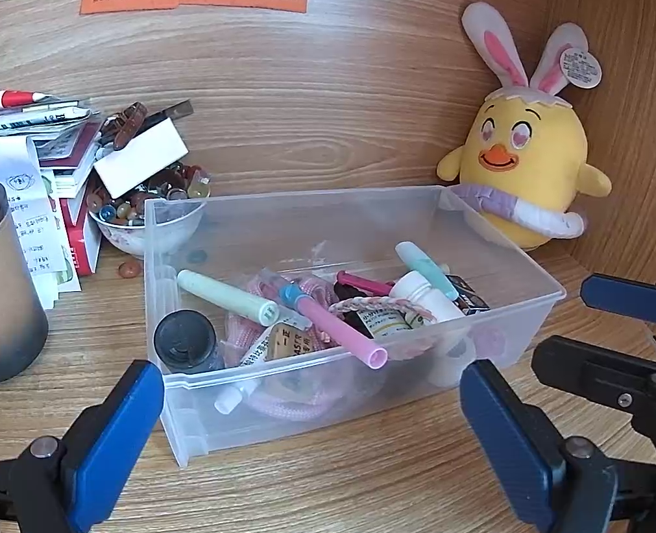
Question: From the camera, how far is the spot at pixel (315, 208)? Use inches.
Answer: 12.2 inches

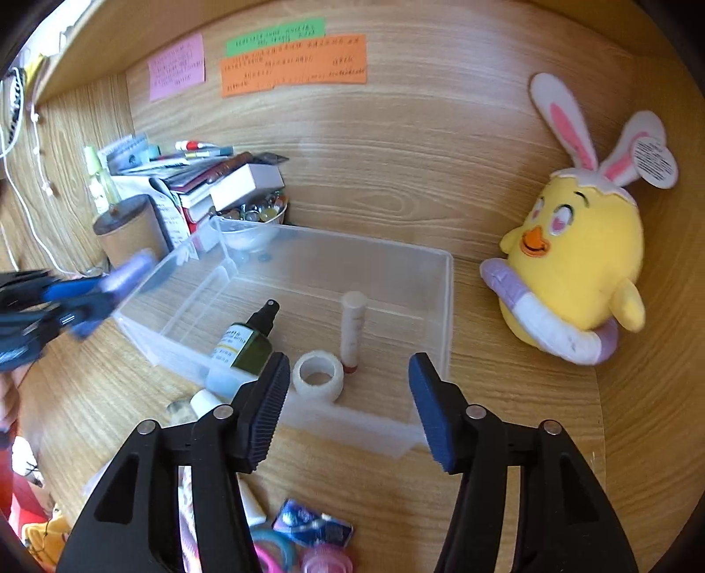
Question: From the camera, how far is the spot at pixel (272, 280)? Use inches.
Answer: 12.1 inches

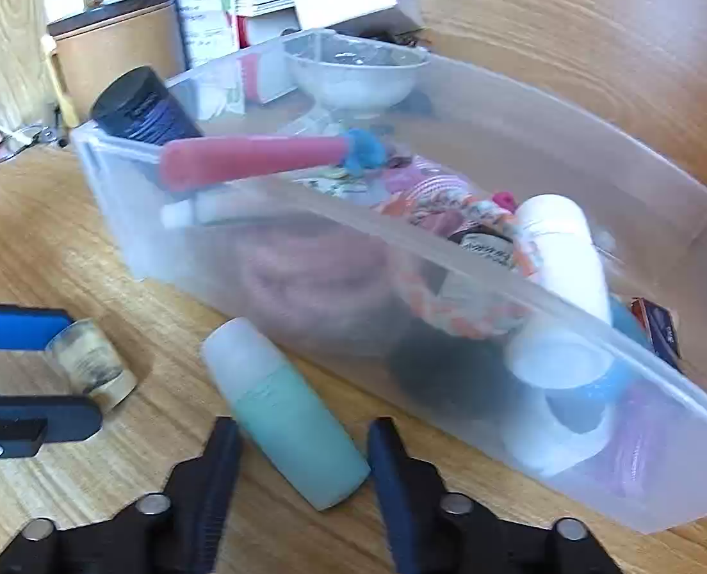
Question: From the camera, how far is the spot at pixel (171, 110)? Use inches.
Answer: 4.3 inches

